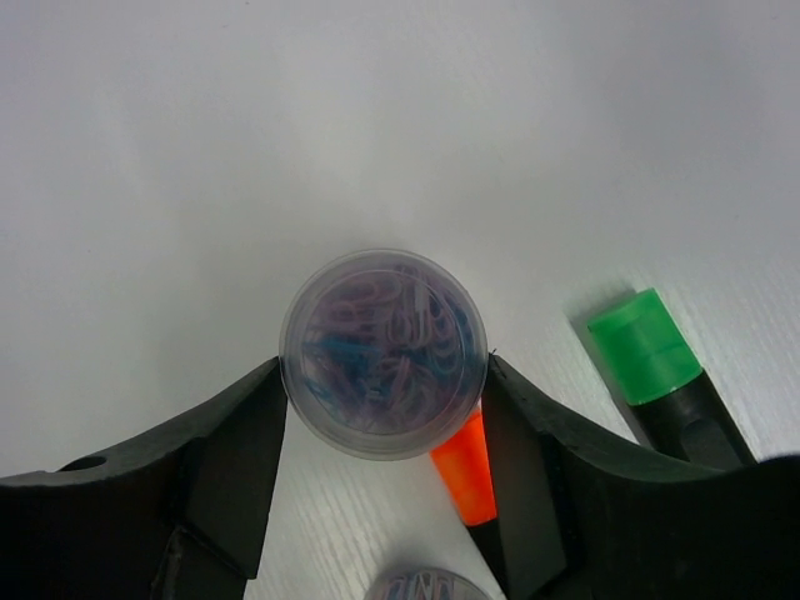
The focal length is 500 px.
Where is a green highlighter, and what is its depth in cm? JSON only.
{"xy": [673, 399], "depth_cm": 15.9}
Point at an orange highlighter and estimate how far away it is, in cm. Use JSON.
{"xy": [463, 456], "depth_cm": 16.8}
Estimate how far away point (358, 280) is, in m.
0.14
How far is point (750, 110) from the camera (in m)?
0.17
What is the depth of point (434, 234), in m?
0.19
